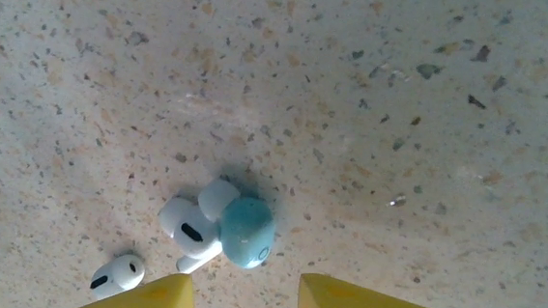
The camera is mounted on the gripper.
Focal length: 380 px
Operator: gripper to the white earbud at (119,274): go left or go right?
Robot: Pretty sure it's left.
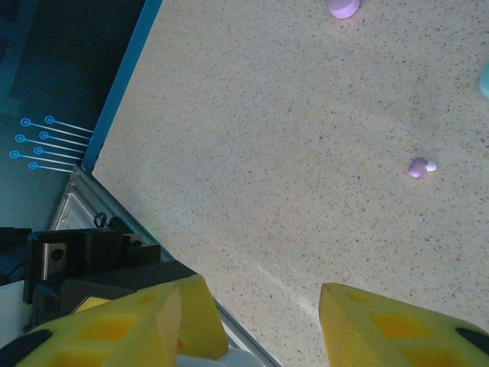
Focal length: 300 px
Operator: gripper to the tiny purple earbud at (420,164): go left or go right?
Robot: Pretty sure it's right.
